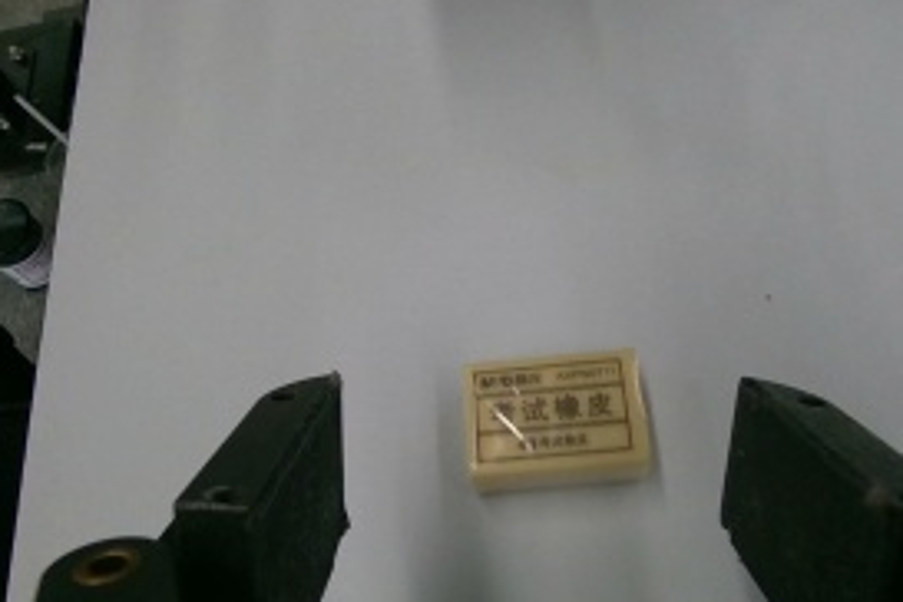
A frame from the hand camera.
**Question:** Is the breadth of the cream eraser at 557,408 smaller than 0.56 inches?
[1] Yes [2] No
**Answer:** 2

